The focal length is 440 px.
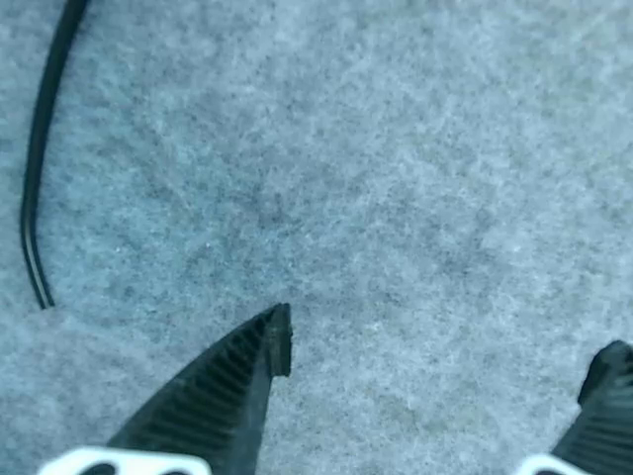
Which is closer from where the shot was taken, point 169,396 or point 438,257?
point 169,396

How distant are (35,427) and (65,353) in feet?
0.080

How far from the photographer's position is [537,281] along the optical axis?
133 mm

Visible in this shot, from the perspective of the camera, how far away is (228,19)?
12.1cm

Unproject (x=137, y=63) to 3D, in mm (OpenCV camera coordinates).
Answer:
(-51, -47, 121)

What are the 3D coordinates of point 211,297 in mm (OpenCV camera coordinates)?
(-33, 17, 128)

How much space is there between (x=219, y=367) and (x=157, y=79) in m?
0.078

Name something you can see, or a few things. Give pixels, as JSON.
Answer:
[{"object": "black cable", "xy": [33, 186]}]

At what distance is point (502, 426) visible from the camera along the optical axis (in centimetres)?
13.7

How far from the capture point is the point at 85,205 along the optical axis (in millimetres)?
124

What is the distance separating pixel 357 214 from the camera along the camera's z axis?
5.05 inches

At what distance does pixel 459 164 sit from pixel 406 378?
0.213 feet

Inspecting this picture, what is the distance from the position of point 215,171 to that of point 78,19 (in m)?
0.053

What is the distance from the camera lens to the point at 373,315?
0.131 meters

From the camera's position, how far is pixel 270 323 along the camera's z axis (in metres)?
0.113

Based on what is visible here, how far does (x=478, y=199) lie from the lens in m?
0.130

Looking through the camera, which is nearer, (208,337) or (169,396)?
(169,396)
